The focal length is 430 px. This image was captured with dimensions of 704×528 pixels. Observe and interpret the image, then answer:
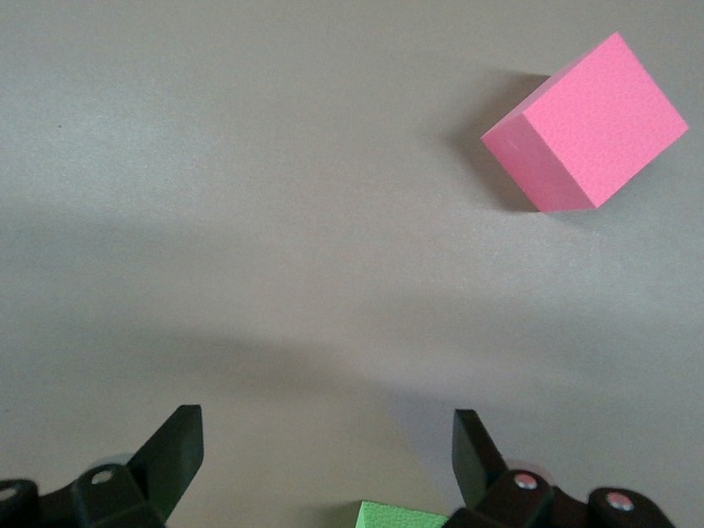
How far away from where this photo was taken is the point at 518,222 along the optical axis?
26.4 cm

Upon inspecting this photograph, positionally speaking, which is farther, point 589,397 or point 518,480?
point 589,397

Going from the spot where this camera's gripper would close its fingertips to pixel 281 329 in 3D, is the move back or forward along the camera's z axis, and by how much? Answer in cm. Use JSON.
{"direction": "forward", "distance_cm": 9.7}

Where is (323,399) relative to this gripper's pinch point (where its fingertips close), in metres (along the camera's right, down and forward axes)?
(-0.009, 0.020, 0.102)

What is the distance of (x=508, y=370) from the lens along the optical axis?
27.0 cm

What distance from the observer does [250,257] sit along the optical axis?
258 mm

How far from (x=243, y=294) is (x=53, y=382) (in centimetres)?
12.8

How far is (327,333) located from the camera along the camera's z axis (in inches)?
10.35

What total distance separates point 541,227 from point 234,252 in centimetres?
18.9

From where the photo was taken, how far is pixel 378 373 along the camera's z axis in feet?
0.873

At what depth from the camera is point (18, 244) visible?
0.251m

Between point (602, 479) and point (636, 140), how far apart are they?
217mm

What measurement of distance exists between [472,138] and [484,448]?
7.59 inches

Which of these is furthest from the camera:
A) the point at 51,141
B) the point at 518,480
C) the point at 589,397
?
the point at 589,397

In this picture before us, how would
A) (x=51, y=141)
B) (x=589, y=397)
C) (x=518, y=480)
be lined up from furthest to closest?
(x=589, y=397) → (x=51, y=141) → (x=518, y=480)

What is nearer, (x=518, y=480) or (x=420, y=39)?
(x=518, y=480)

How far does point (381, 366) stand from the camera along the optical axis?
0.266 m

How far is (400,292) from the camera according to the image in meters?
0.263

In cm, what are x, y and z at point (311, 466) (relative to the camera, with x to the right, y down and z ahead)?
(-2.8, 12.5, 26.9)

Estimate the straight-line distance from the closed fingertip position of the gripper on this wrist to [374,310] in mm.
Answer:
108

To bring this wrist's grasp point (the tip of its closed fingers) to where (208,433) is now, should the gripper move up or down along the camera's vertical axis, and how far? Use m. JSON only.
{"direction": "down", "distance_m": 0.041}

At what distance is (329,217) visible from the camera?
0.846 feet

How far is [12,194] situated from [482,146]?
28.1 cm

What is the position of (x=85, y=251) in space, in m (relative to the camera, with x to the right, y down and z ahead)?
(-0.161, -0.010, 0.253)

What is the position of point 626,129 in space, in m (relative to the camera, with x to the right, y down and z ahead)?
(0.126, -0.065, 0.196)

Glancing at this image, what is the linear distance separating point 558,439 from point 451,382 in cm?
8.1

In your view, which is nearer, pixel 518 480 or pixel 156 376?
pixel 518 480
